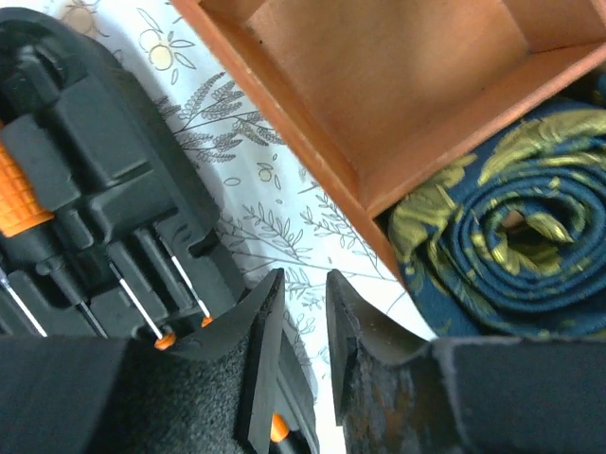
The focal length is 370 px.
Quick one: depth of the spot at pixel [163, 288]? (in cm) 17.3
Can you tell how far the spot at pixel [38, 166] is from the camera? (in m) 0.157
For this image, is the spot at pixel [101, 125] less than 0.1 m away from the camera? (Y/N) N
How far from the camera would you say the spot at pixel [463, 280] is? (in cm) 13.5
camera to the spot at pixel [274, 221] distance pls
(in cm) 17.9
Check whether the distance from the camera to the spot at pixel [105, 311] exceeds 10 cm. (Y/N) Y
